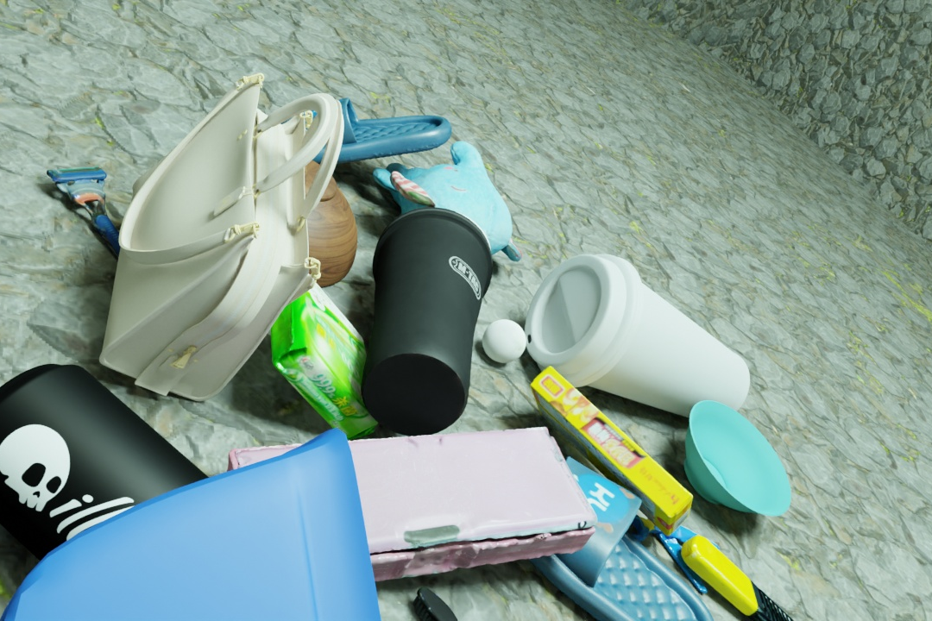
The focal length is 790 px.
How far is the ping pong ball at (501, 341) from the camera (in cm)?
73.3
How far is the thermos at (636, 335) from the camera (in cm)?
78.2
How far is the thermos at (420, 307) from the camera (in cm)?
62.3
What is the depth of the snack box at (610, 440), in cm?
64.6
